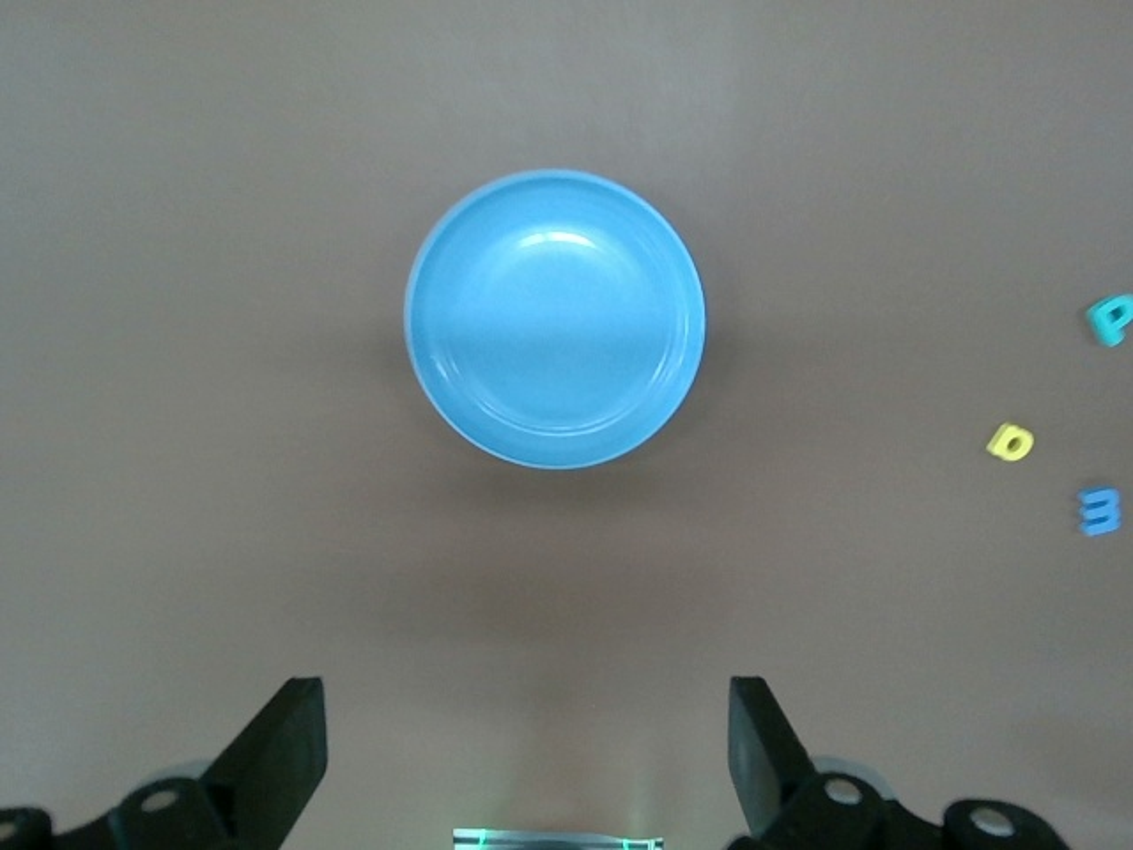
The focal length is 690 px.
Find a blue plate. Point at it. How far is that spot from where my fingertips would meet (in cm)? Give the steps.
Where the fingertips would meet: pixel (528, 692), depth ≈ 16.4 cm
Blue plate: pixel (556, 300), depth ≈ 46.6 cm
Forward = object depth - fingertip depth = 46.6 - 16.4 = 30.2 cm
Right of the fingertips ≈ 0.0 cm
Down from the fingertips ≈ -15.2 cm
Distance = sqrt(forward^2 + right^2 + down^2) = sqrt(30.2^2 + 0.0^2 + (-15.2)^2) = 33.8 cm
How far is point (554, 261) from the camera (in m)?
0.458
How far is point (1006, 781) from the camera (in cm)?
60.1
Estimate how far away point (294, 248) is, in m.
0.461
